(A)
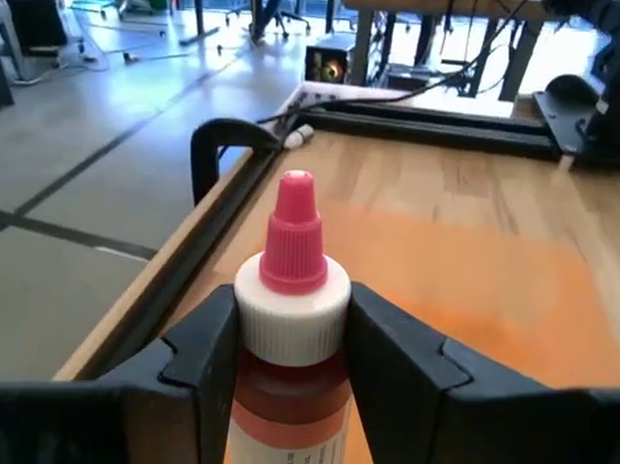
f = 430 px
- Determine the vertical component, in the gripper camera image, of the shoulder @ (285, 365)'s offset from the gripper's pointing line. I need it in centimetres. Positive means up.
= -0.5
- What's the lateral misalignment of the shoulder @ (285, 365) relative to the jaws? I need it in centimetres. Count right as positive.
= -0.3
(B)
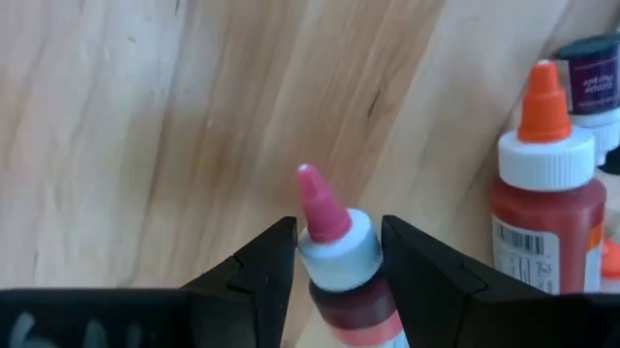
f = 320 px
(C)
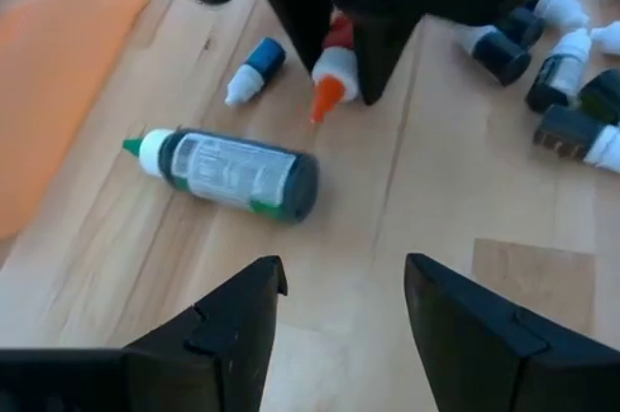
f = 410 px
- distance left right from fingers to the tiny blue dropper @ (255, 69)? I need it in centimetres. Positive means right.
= -4.1
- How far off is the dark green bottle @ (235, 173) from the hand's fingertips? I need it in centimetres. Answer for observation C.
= 9.8
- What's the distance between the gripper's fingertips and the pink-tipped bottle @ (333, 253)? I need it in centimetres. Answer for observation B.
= 1.1
